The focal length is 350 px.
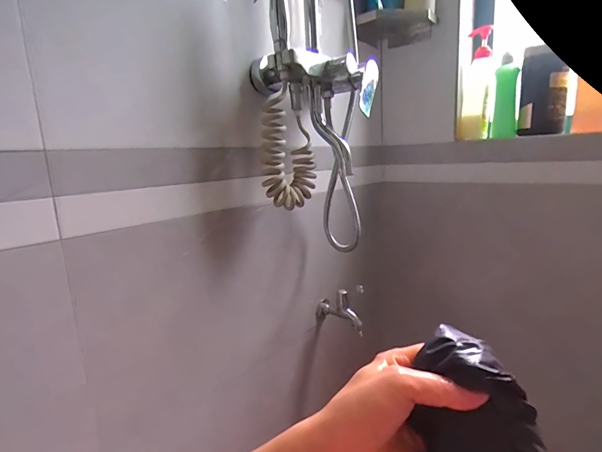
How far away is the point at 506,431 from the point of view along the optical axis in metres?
0.24

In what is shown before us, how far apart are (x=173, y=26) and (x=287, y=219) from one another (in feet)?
1.40

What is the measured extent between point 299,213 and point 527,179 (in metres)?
0.54

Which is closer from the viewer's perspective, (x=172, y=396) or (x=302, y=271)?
(x=172, y=396)

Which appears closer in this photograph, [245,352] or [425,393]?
[425,393]

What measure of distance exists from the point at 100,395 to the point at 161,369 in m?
0.08

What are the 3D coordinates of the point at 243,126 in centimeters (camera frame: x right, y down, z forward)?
(-10.7, -18.7, 65.8)

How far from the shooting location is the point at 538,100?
750 mm

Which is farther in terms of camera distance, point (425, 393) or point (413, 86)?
point (413, 86)

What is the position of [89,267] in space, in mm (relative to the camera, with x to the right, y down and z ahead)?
(-253, 50, 421)

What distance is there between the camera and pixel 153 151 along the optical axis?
0.46 metres

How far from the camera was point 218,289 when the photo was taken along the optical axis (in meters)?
0.58

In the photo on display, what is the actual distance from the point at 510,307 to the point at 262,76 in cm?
60.1

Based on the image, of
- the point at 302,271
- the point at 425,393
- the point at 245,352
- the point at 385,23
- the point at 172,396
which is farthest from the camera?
the point at 385,23

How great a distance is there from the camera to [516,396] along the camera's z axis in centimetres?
24.6

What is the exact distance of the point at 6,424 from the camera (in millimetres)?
423

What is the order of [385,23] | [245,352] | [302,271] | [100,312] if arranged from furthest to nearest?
1. [385,23]
2. [302,271]
3. [245,352]
4. [100,312]

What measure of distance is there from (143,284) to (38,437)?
0.23m

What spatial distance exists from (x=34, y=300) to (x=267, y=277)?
1.203ft

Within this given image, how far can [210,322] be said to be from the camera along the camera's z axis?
1.847ft

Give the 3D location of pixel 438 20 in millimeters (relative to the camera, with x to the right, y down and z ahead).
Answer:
(313, -468, 801)

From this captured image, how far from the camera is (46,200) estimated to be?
382mm

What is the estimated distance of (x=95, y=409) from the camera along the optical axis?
47.5 cm
